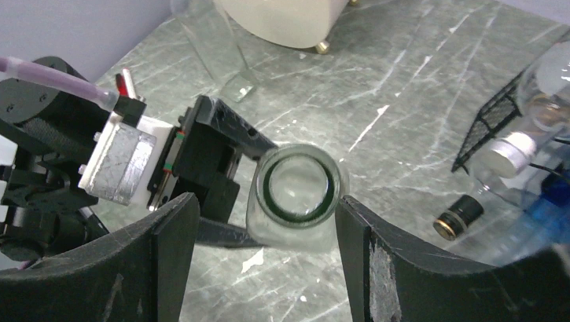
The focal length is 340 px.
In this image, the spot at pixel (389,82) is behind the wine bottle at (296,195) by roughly 336 millimeters.
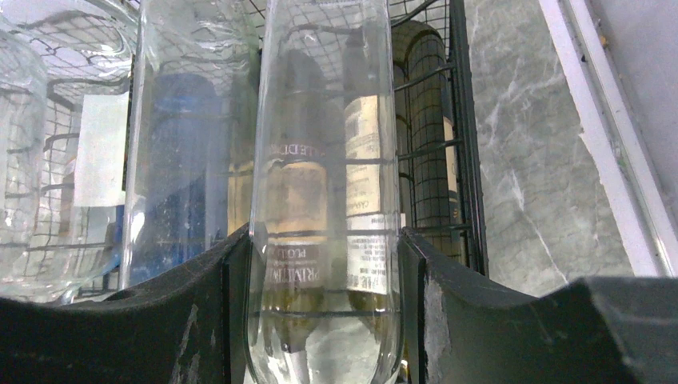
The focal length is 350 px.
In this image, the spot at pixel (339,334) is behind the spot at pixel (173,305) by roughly 50 millimeters.
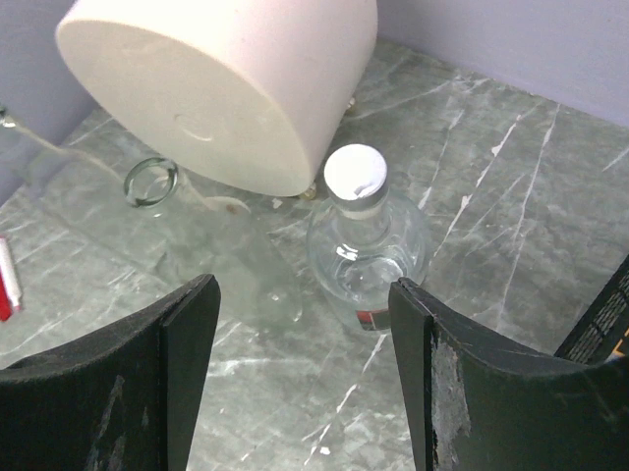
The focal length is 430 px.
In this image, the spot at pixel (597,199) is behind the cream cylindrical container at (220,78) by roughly 135 millimeters.
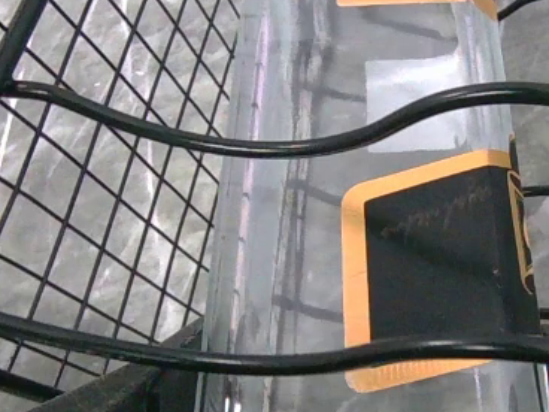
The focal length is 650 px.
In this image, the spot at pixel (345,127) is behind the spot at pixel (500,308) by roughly 32 millimeters.
